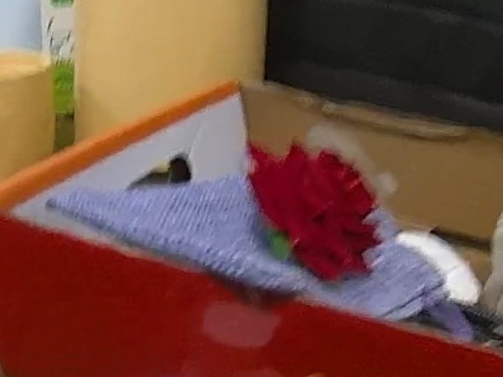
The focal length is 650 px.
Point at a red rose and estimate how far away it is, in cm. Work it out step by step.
Pixel: (313, 199)
Edge pixels: (313, 156), (313, 273)
Size in the image = 273 - 156 = 117 px
True size ≈ 4.0 cm
Depth = focal length · true size / size in the image = 650 · 4.0 / 117 = 22.2 cm
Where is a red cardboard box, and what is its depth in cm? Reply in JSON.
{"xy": [92, 317], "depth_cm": 20.2}
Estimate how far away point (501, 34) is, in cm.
41.2
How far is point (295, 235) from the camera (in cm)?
21.1
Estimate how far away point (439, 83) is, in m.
0.456
